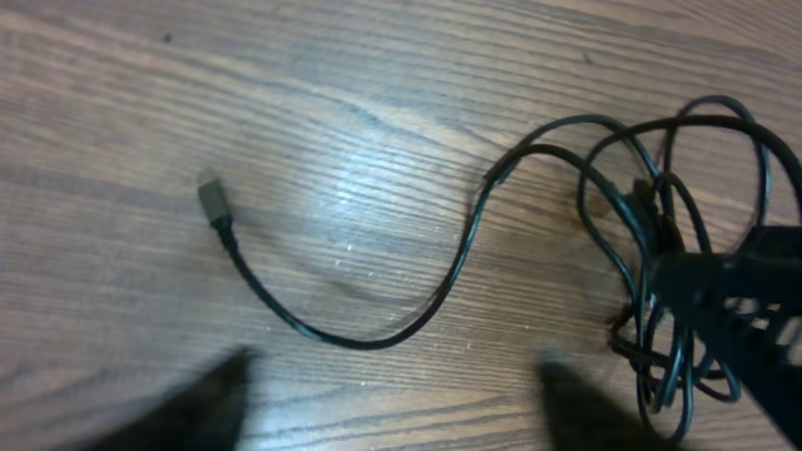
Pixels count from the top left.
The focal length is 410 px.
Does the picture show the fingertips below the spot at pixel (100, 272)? yes
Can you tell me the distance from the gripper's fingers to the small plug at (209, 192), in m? 0.155 meters
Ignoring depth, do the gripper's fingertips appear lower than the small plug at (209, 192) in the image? yes
